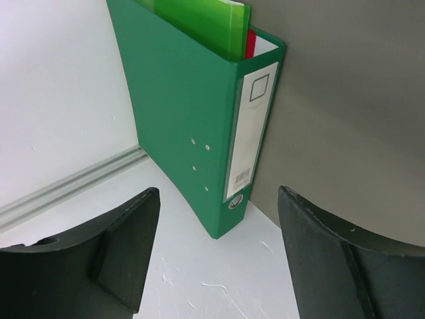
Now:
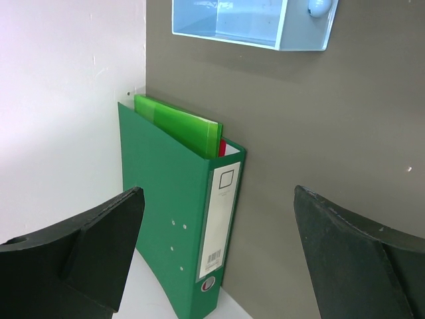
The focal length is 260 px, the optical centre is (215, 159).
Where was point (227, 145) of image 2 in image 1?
[258, 37]
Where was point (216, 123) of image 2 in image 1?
[241, 5]
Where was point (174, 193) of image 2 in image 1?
[191, 108]
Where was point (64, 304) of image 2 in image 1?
on the gripper
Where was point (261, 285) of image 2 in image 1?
hidden
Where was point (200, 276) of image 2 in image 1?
[228, 196]
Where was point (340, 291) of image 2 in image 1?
on the gripper
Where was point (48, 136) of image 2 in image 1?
[22, 41]
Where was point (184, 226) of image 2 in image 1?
[207, 147]
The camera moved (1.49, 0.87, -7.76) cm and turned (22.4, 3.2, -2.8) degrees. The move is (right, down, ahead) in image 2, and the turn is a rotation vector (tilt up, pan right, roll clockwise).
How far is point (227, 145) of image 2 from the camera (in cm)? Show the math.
In image 1: (258, 37)
Lens distortion: small
With the camera's turn undone = (258, 37) rotated by (-22.4, -3.2, 2.8) degrees = (243, 149)
Parallax in x = 243 - 227 = 16 px
Pixels from centre = 243 - 215 = 28 px
Depth = (focal length * move right - pixels from centre * move ahead) / parallax = (260 * 1.49 - 28 * (-7.76)) / 16 = (387.4 - (-217.28)) / 16 = 604.68 / 16 = 37.8 cm
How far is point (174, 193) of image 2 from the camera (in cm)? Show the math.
In image 1: (191, 108)
Lens distortion: small
With the camera's turn undone = (191, 108) rotated by (-22.4, -3.2, 2.8) degrees = (176, 209)
Parallax in y = 209 - 193 = 16 px
Pixels from centre = 209 - 159 = 50 px
Depth = (focal length * move down - pixels from centre * move ahead) / parallax = (260 * 0.87 - 50 * (-7.76)) / 16 = (226.2 - (-388)) / 16 = 614.2 / 16 = 38.4 cm
